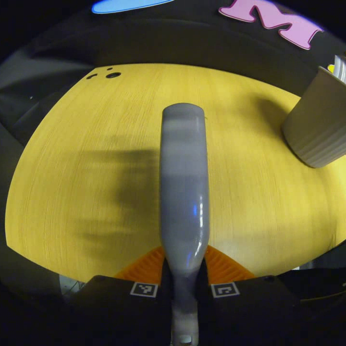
The distance from pixel x=171, y=207 to the worktop at x=79, y=192 is 202 mm.
As the crow flies, pixel x=311, y=165 to the grey broom at x=183, y=183 is 388 mm.
Between the grey broom at x=183, y=183 and the worktop at x=79, y=192, the one that lies farther from the camera is the worktop.
Pixel x=312, y=131 is at a depth of 212 mm.
From the lens, pixel x=108, y=170 is about 250 mm away.
Comparing pixel x=171, y=207 and pixel x=311, y=165, the more distant object is pixel x=311, y=165.
Pixel x=312, y=131 and pixel x=280, y=234 sit about 251 mm from each other.
